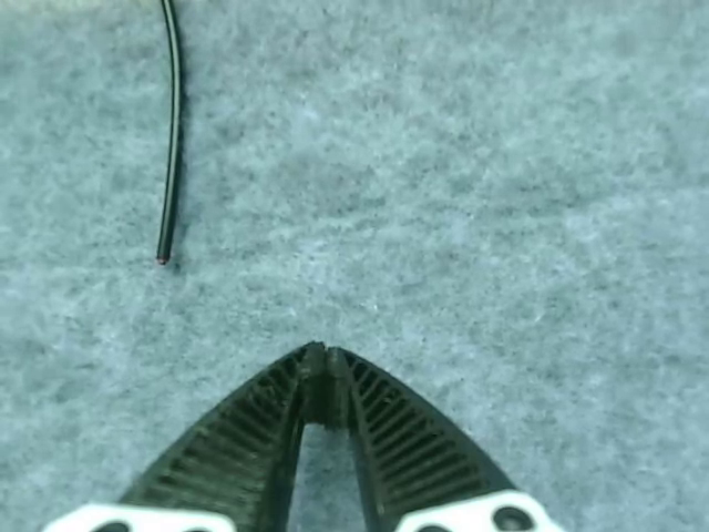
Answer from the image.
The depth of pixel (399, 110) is 13.5 cm.
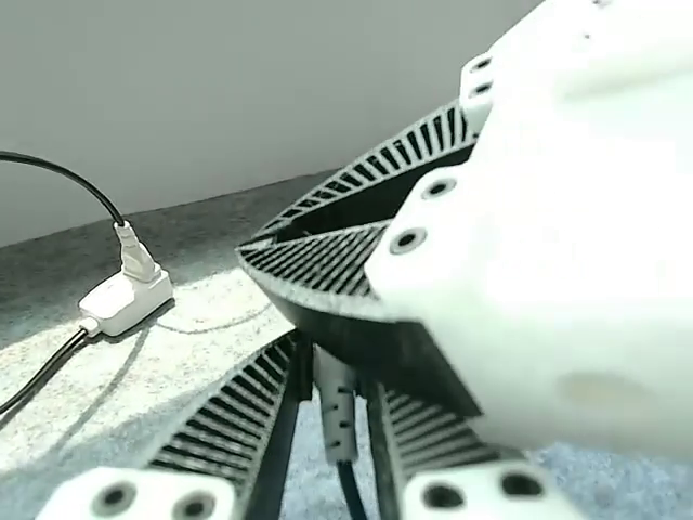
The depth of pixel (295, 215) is 12.7 cm.
